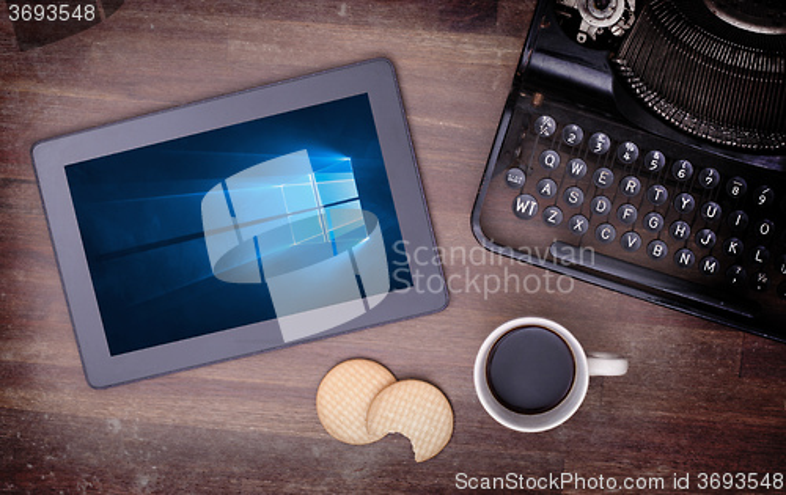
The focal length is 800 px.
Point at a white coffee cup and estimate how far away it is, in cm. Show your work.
Location: (536, 374)
Opposite edges: (475, 379), (626, 363)
Span in pixels = √((626 - 475)² + (379 - 363)²) = 152 px
Physical span ≈ 10.0 cm
Depth = focal length × physical span / span in pixels = 800 × 10.0 / 152 = 52.6 cm
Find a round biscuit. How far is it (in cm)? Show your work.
Location: (414, 417)
Opposite edges: (376, 396), (451, 434)
Span in pixels = √((451 - 376)² + (434 - 396)²) = 84 px
Physical span ≈ 5.9 cm
Depth = focal length × physical span / span in pixels = 800 × 5.9 / 84 = 56.2 cm
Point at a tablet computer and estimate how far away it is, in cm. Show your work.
Location: (239, 225)
Opposite edges: (60, 266), (418, 181)
Span in pixels = √((418 - 60)² + (266 - 181)²) = 368 px
Physical span ≈ 25.8 cm
Depth = focal length × physical span / span in pixels = 800 × 25.8 / 368 = 56.1 cm
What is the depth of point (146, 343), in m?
0.565
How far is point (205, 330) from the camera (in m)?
0.563
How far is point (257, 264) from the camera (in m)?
0.557
